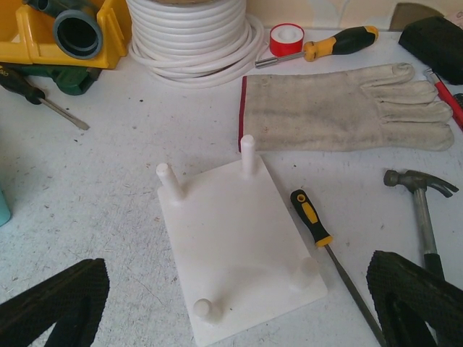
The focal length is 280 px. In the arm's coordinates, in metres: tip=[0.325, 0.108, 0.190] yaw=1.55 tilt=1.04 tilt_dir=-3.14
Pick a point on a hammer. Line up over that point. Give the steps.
Hammer: pixel (417, 181)
Where the gripper would land: (241, 318)
Offset right in the picture ≈ 0.182 m
Offset up in the picture ≈ 0.126 m
Picture right, in the arm's axes = (cos(yaw), sin(yaw)) = (cos(1.55), sin(1.55)) = (0.021, 1.000)
Picture up, in the arm's axes = (-sin(yaw), cos(yaw)) = (-1.000, 0.021)
Move = offset right × picture right + offset up × picture up = 0.182 × (0.021, 1.000) + 0.126 × (-1.000, 0.021) = (-0.122, 0.185) m
Target = tip + move = (0.325, 0.108) + (-0.122, 0.185) = (0.203, 0.293) m
Distance to move = √((-0.122)² + 0.185²) = 0.222 m
Lined up already (within 0.02 m)? 0.222 ≥ 0.02, so no
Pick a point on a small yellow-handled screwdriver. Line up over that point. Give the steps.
Small yellow-handled screwdriver: pixel (351, 40)
Where the gripper would land: (241, 318)
Offset right in the picture ≈ 0.161 m
Offset up in the picture ≈ 0.349 m
Picture right, in the arm's axes = (cos(yaw), sin(yaw)) = (cos(1.55), sin(1.55)) = (0.021, 1.000)
Picture up, in the arm's axes = (-sin(yaw), cos(yaw)) = (-1.000, 0.021)
Move = offset right × picture right + offset up × picture up = 0.161 × (0.021, 1.000) + 0.349 × (-1.000, 0.021) = (-0.346, 0.168) m
Target = tip + move = (0.325, 0.108) + (-0.346, 0.168) = (-0.021, 0.276) m
Distance to move = √((-0.346)² + 0.168²) = 0.385 m
Lined up already (within 0.02 m)? 0.385 ≥ 0.02, so no
